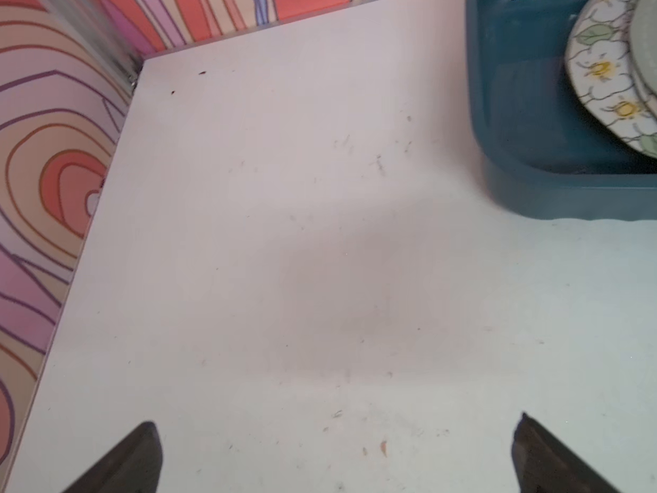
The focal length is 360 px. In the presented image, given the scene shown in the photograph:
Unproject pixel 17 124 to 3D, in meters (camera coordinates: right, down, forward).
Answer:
(-0.308, -0.113, 0.355)

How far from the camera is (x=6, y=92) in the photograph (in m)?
0.347

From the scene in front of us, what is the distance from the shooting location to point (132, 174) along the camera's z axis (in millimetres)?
391

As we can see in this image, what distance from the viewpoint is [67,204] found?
0.395m

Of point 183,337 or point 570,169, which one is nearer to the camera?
point 570,169

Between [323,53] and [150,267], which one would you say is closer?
[150,267]

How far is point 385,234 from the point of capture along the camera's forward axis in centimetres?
27.8

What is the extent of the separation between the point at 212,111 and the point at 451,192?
0.887 ft

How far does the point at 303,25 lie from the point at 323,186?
208 mm

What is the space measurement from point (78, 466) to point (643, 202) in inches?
16.54

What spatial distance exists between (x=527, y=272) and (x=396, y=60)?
8.81 inches

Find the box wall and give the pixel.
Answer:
(649,199)

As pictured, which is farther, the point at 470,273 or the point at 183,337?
the point at 183,337

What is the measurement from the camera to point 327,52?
0.376m

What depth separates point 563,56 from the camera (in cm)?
28.9

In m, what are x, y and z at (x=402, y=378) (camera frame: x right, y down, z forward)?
(0.049, 0.081, 0.237)

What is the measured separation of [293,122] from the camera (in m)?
0.352

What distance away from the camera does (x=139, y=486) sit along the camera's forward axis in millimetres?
87
